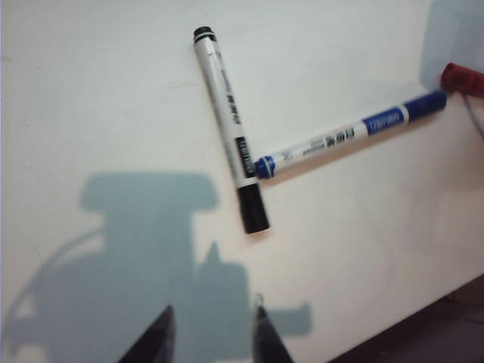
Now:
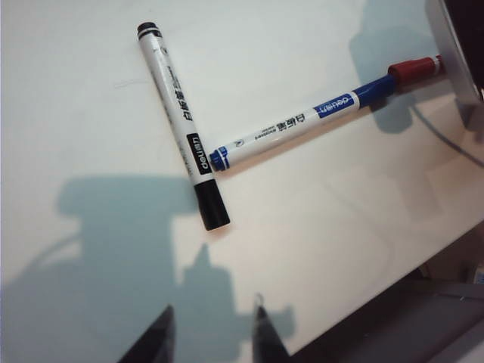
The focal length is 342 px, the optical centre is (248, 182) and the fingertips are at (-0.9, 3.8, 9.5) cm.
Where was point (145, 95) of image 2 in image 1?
[196, 97]
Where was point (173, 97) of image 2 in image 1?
[224, 100]
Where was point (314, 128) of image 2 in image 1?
[362, 142]
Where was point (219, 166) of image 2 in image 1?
[264, 174]
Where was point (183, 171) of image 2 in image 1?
[227, 173]
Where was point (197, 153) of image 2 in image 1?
[242, 157]
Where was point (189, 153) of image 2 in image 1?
[235, 157]
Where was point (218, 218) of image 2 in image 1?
[258, 222]
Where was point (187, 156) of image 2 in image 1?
[233, 159]
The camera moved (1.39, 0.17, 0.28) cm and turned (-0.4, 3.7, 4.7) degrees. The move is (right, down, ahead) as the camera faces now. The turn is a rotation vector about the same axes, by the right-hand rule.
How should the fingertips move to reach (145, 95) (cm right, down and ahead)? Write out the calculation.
Match in image 1: (196, 97)
Lens distortion: small
Corrected for the turn = (196, 97) rotated by (0.4, -3.7, -4.7) degrees = (166, 99)
Disparity in x = 166 - 145 = 21 px
Pixels from centre = 166 - 248 = -82 px
Depth = (focal length * move right - pixels from centre * move ahead) / disparity = (342 * 1.39 - (-82) * 0.28) / 21 = (475.38 - (-22.96)) / 21 = 498.34 / 21 = 23.7 cm
Right of the camera = (x - centre x) * depth / focal length = (145 - 248) * 23.7 / 342 = -7.1 cm
Down from the camera = (y - centre y) * depth / focal length = (95 - 182) * 23.7 / 342 = -6.0 cm
Offset = (right, down, depth) - fingertips = (-7.1, -6.0, 23.7) - (-0.9, 3.8, 9.5) = (-6.2, -9.8, 14.2) cm
Would the fingertips close on that exact spot? no
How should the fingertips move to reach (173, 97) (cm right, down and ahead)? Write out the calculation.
Match in image 1: (224, 100)
Lens distortion: small
Corrected for the turn = (224, 100) rotated by (0.4, -3.7, -4.7) degrees = (195, 100)
Disparity in x = 195 - 173 = 22 px
Pixels from centre = 195 - 248 = -53 px
Depth = (focal length * move right - pixels from centre * move ahead) / disparity = (342 * 1.39 - (-53) * 0.28) / 22 = (475.38 - (-14.84)) / 22 = 490.22 / 22 = 22.3 cm
Right of the camera = (x - centre x) * depth / focal length = (173 - 248) * 22.3 / 342 = -4.9 cm
Down from the camera = (y - centre y) * depth / focal length = (97 - 182) * 22.3 / 342 = -5.5 cm
Offset = (right, down, depth) - fingertips = (-4.9, -5.5, 22.3) - (-0.9, 3.8, 9.5) = (-4.0, -9.3, 12.8) cm
Would the fingertips close on that exact spot? no
